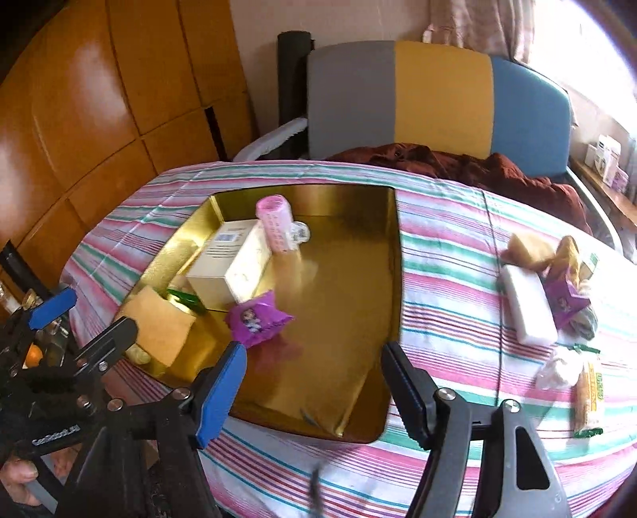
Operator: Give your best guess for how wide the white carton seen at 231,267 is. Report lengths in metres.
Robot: Probably around 0.071 m.
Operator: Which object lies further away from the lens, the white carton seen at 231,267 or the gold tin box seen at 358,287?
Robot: The gold tin box, I'd say.
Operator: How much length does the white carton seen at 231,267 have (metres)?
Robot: I'd say 0.113 m.
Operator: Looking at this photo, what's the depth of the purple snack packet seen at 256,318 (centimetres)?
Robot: Depth: 20.0 cm.
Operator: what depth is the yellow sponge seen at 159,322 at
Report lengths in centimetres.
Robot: About 19.8 cm from the camera.
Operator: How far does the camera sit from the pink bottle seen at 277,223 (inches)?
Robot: Looks like 10.7 in.
